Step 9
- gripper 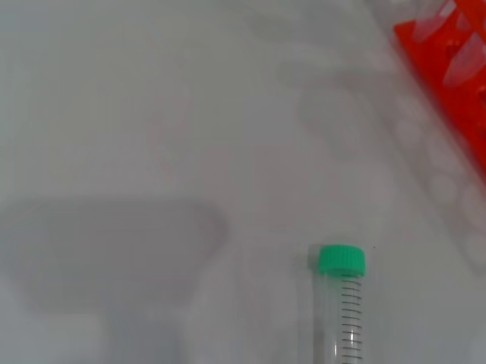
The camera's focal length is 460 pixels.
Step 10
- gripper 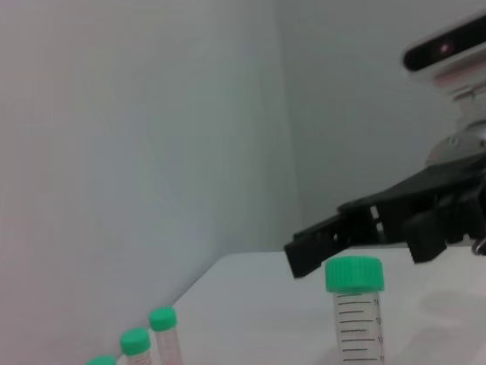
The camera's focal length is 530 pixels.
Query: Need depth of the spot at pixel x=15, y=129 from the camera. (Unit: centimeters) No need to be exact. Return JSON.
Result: {"result_cm": 48}
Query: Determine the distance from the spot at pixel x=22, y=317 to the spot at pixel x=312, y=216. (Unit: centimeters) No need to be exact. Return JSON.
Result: {"result_cm": 70}
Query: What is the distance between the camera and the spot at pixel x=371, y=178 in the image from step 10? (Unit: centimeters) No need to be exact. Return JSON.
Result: {"result_cm": 103}
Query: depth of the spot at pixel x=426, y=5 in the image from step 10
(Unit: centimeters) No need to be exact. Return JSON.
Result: {"result_cm": 91}
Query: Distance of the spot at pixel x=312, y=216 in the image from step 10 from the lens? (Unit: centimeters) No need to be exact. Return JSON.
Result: {"result_cm": 109}
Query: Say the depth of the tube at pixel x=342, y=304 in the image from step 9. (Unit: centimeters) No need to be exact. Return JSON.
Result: {"result_cm": 22}
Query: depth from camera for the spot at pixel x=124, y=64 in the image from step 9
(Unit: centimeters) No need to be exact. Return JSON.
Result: {"result_cm": 25}
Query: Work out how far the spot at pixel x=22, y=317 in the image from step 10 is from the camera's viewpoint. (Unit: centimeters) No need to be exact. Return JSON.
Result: {"result_cm": 48}
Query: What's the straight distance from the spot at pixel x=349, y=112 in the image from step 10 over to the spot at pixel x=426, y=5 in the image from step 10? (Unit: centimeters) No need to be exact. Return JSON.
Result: {"result_cm": 22}
